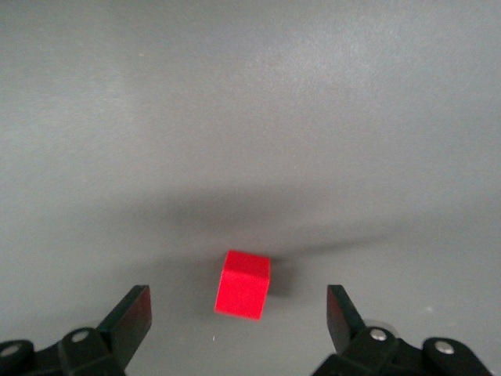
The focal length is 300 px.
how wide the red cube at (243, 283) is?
roughly 35 millimeters
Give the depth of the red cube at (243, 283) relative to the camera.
215 millimeters from the camera.
